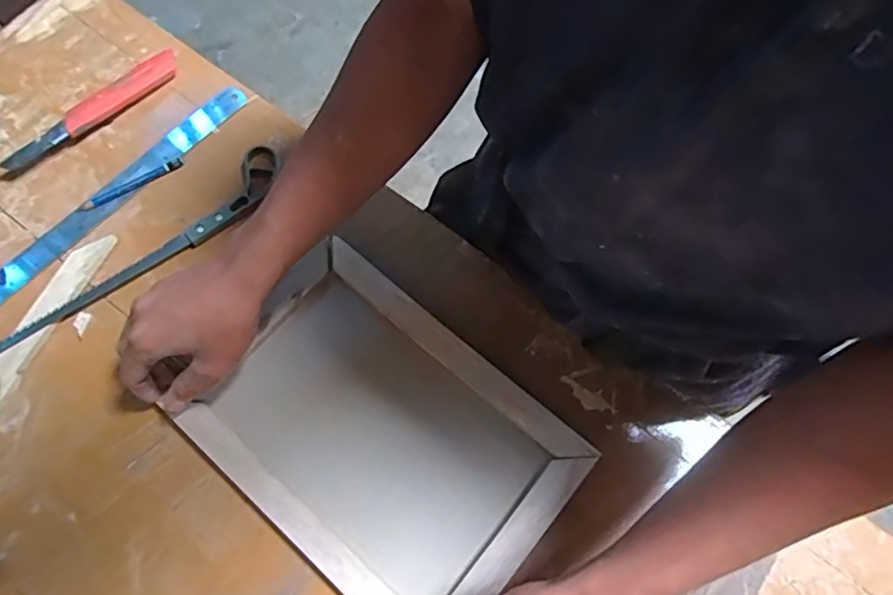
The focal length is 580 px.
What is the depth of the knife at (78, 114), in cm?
56.6
